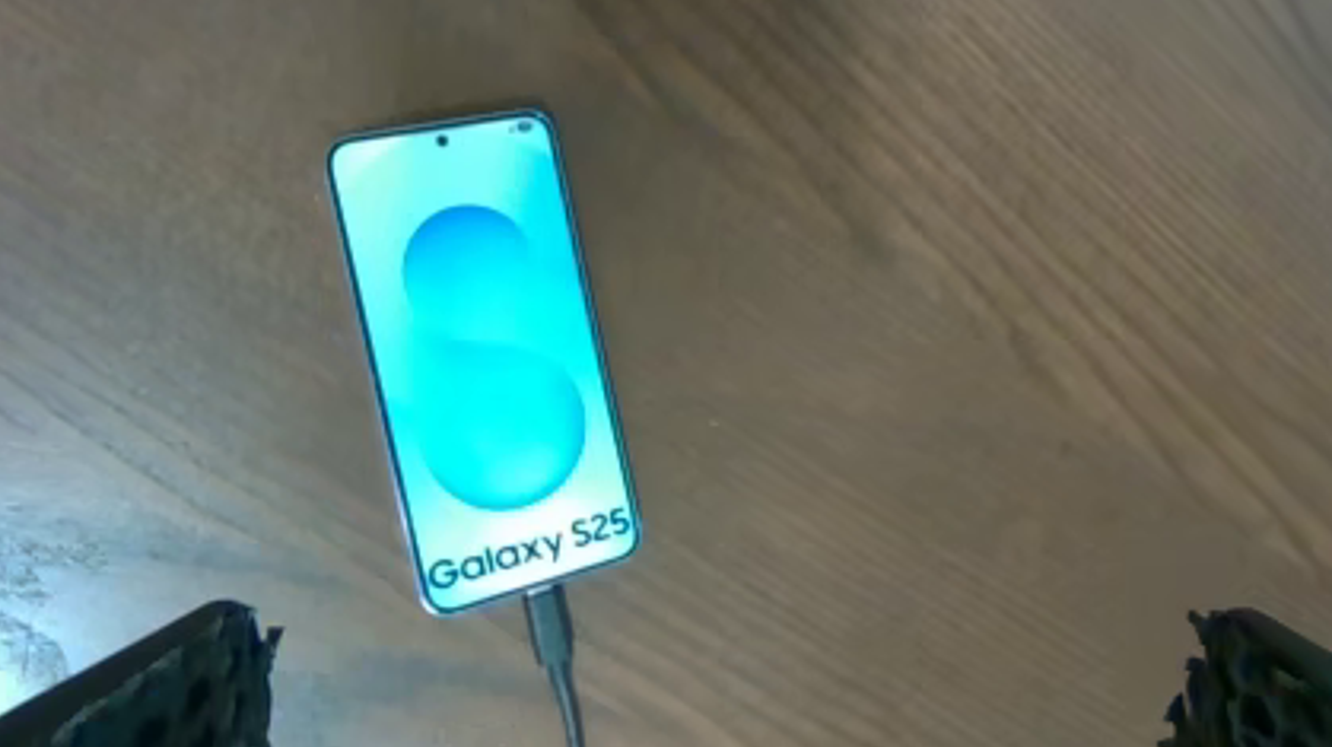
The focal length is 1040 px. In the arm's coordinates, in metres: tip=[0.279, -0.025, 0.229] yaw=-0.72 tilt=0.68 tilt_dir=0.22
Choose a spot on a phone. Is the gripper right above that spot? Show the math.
Phone: pixel (446, 189)
Spot straight below the gripper: (384, 467)
Offset right in the image ≈ 0.015 m
Offset up in the image ≈ 0.083 m
Image right, in the arm's axes = (cos(yaw), sin(yaw)) = (cos(-0.72), sin(-0.72)) = (0.752, -0.659)
Image up, in the arm's axes = (-sin(yaw), cos(yaw)) = (0.659, 0.752)
Move = offset right * image right + offset up * image up = 0.015 * (0.752, -0.659) + 0.083 * (0.659, 0.752) = (0.066, 0.053) m
Goal = tip + move = (0.279, -0.025) + (0.066, 0.053) = (0.345, 0.028) m
Distance to move = sqrt(0.066^2 + 0.053^2) = 0.085 m
Lined up (within 0.02 m)? 0.085 >= 0.02, so no
